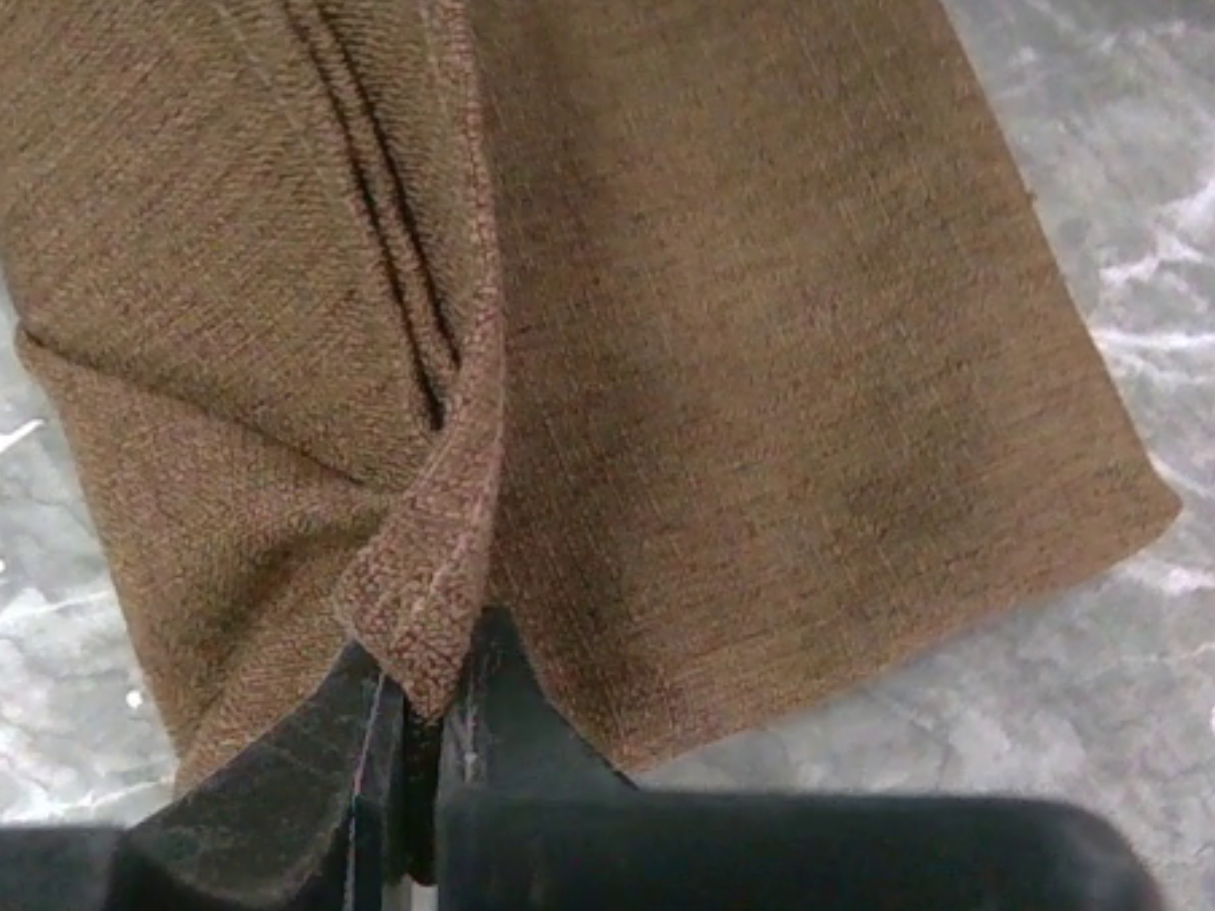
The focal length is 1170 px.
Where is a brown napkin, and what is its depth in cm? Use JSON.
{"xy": [412, 130], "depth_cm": 16.3}
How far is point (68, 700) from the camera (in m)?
0.172
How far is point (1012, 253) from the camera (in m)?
0.193
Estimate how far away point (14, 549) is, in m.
0.174
